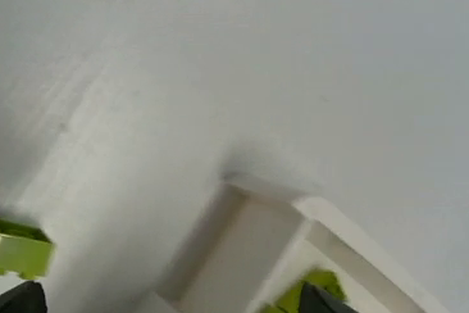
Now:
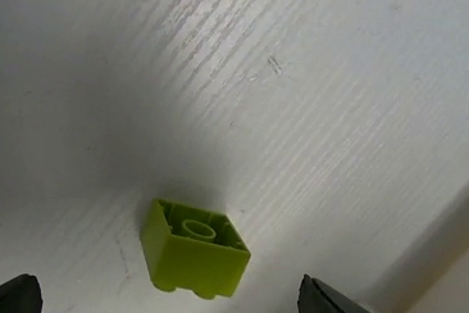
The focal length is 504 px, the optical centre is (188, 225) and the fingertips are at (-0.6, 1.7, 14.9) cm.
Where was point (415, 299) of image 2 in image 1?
[187, 288]
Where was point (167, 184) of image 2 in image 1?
out of view
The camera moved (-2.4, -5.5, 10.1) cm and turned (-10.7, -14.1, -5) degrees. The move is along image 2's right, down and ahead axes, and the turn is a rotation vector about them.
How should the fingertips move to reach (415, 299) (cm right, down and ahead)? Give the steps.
Match in image 1: (187, 288)
Lens distortion: small
Corrected for the turn = (187, 288) rotated by (10.7, 14.1, 5) degrees = (312, 199)
Parallax in x = 312 - 415 = -103 px
Pixels from centre = 312 - 188 = 124 px
Depth = (focal length * move right - pixels from centre * move ahead) / parallax = (504 * (-2.4) - 124 * 10.1) / (-103) = (-1209.6 - 1252.4) / (-103) = -2462 / (-103) = 23.9 cm
Right of the camera = (x - centre x) * depth / focal length = (415 - 188) * 23.9 / 504 = 10.8 cm
Down from the camera = (y - centre y) * depth / focal length = (299 - 225) * 23.9 / 504 = 3.5 cm
From the fingertips = (right, down, depth) - fingertips = (10.8, 3.5, 23.9) - (-0.6, 1.7, 14.9) = (11.4, 1.8, 9.0) cm
Would the fingertips close on that exact spot? no
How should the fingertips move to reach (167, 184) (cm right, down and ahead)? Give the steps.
Match in image 1: out of view, so can't triangulate
Estimated depth ≈ 19.2 cm
Right of the camera = (x - centre x) * depth / focal length = (167 - 188) * 19.2 / 504 = -0.8 cm
Down from the camera = (y - centre y) * depth / focal length = (184 - 225) * 19.2 / 504 = -1.6 cm
From the fingertips = (right, down, depth) - fingertips = (-0.8, -1.6, 19.2) - (-0.6, 1.7, 14.9) = (-0.2, -3.3, 4.3) cm
Would the fingertips close on that exact spot? no
